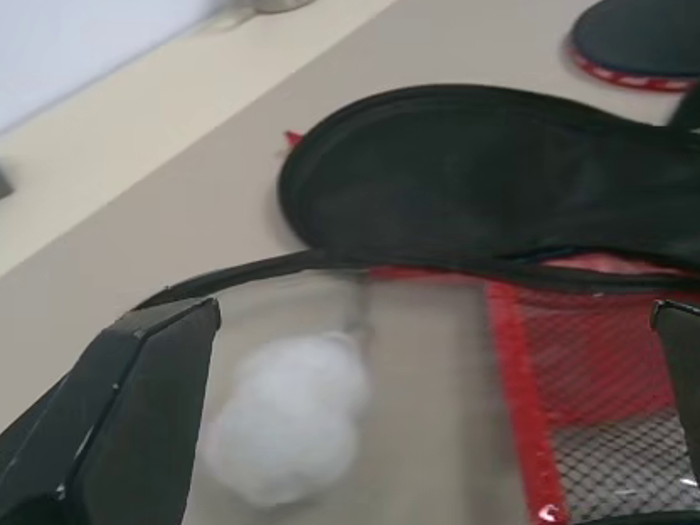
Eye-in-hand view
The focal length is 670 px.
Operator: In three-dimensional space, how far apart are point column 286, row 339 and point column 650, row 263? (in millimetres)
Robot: 152 millimetres
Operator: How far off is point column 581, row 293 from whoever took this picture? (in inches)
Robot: 10.2 inches
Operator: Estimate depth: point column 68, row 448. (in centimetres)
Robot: 6.3 centimetres
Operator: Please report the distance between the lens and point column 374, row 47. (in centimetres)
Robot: 52.0 centimetres
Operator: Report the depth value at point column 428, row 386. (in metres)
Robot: 0.250 metres
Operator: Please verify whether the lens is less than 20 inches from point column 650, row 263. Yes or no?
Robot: yes
